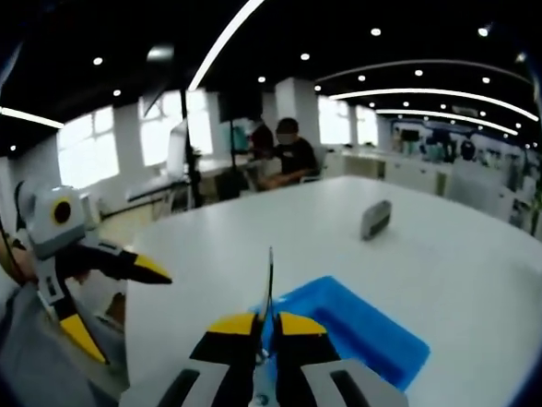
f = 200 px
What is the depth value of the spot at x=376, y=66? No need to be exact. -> 103 in.
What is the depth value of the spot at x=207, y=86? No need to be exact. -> 141 in.
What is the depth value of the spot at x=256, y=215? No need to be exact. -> 24 in.
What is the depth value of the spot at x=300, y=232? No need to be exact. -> 19 in.
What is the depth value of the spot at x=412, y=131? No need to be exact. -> 147 in.
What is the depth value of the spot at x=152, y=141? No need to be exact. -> 131 in.
